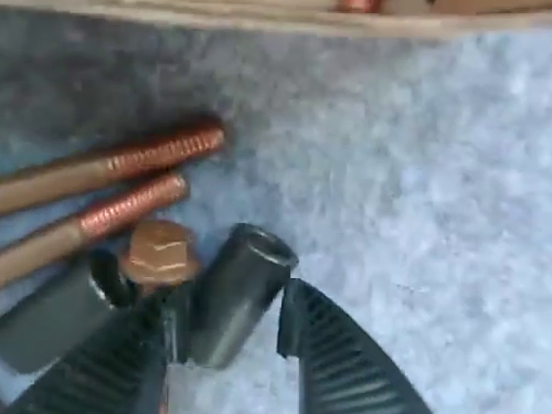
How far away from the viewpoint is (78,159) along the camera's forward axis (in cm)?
11.6

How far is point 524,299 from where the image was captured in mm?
141

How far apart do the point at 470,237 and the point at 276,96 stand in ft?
0.210

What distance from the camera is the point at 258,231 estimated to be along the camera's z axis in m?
0.128

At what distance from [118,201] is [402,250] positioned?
0.076m

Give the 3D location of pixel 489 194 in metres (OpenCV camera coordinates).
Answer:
(0.054, -0.003, 0.130)

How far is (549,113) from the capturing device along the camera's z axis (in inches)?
4.73

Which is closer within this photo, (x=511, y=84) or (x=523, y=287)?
(x=511, y=84)

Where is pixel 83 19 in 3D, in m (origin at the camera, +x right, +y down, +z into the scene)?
(-0.046, -0.045, 0.118)

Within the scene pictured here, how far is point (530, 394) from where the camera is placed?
149 mm

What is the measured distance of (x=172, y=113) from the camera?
125 mm

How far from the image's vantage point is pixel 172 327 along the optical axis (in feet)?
0.359

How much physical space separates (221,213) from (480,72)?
0.071m

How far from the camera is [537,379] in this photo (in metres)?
0.148

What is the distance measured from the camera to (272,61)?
0.382 feet

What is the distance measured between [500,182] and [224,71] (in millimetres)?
74

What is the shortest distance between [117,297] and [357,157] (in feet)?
0.226

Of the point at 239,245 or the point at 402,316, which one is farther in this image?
the point at 402,316

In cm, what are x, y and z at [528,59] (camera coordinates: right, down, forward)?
(5.7, -3.3, 11.6)
